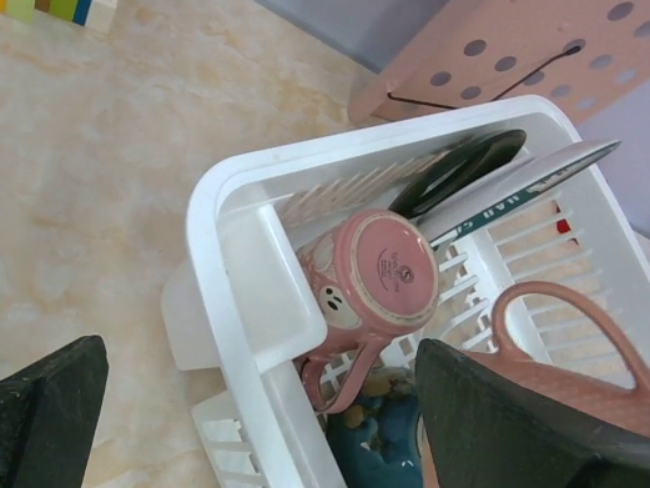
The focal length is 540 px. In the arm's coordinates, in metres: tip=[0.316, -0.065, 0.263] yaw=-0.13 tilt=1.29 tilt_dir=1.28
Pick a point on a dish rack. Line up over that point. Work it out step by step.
Dish rack: at (276, 195)
Going straight down, the gripper lands at: (77, 435)
Offset right in the image ≈ 0.081 m
Offset up in the image ≈ 0.139 m
Image right, in the arm's axes = (cos(yaw), sin(yaw)) = (cos(-0.13), sin(-0.13)) = (0.992, -0.130)
Image up, in the arm's axes = (-sin(yaw), cos(yaw)) = (0.130, 0.992)
Move = offset right × image right + offset up × image up = 0.081 × (0.992, -0.130) + 0.139 × (0.130, 0.992) = (0.098, 0.127) m
New position = tip + move = (0.316, -0.065) + (0.098, 0.127) = (0.414, 0.062) m
Distance to move = √(0.098² + 0.127²) = 0.160 m
Lined up before moving (within 0.02 m)? 0.160 ≥ 0.02, so no
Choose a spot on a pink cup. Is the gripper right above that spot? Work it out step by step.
Pink cup: at (367, 263)
Going straight down, the gripper lands at: (77, 435)
Offset right in the image ≈ 0.140 m
Offset up in the image ≈ 0.100 m
Image right, in the arm's axes = (cos(yaw), sin(yaw)) = (cos(-0.13), sin(-0.13)) = (0.992, -0.130)
Image up, in the arm's axes = (-sin(yaw), cos(yaw)) = (0.130, 0.992)
Move = offset right × image right + offset up × image up = 0.140 × (0.992, -0.130) + 0.100 × (0.130, 0.992) = (0.152, 0.081) m
New position = tip + move = (0.316, -0.065) + (0.152, 0.081) = (0.468, 0.016) m
Distance to move = √(0.152² + 0.081²) = 0.172 m
Lined up (within 0.02 m)? 0.172 ≥ 0.02, so no
